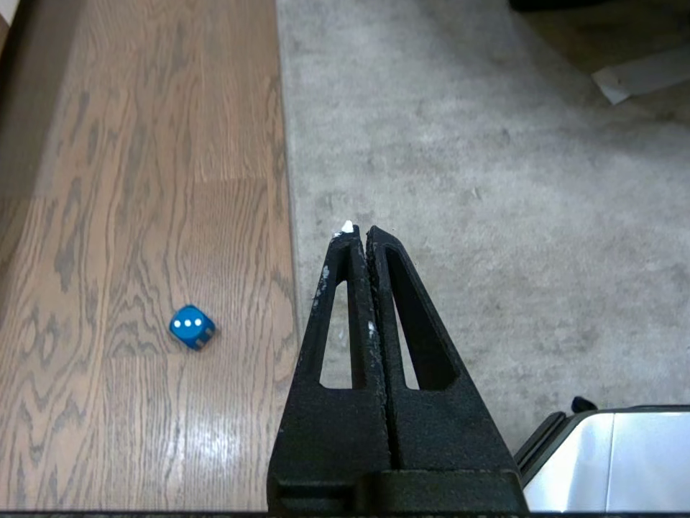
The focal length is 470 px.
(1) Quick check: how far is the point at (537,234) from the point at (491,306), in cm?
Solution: They're about 15.2 centimeters apart.
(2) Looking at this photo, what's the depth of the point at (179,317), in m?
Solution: It's 0.652 meters away.
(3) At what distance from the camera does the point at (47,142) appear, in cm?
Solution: Estimated at 82.9 centimeters.
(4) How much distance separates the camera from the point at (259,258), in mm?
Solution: Around 746 millimeters.
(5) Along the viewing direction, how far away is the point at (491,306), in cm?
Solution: 72.0 centimeters or so.
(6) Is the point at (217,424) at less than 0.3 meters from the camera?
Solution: No.
